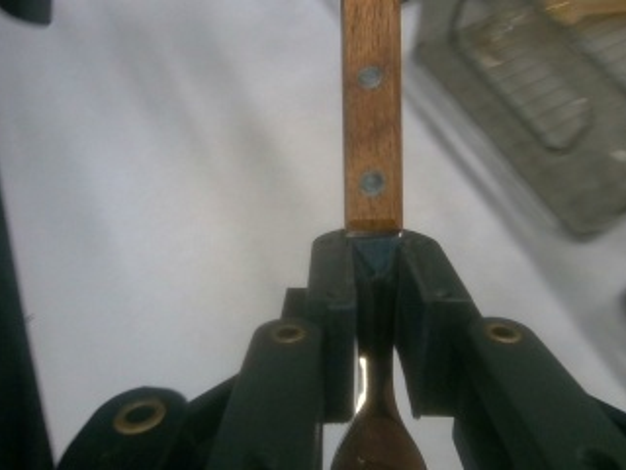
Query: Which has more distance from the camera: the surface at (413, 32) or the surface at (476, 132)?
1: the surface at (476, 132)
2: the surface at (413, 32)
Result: 2: the surface at (413, 32)
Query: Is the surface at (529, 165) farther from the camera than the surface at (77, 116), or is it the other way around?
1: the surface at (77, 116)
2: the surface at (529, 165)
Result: 1: the surface at (77, 116)
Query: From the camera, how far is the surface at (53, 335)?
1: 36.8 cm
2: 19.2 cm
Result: 2: 19.2 cm
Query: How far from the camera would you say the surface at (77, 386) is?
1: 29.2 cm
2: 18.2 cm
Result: 2: 18.2 cm
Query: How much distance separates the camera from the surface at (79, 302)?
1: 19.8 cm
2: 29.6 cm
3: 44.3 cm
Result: 1: 19.8 cm
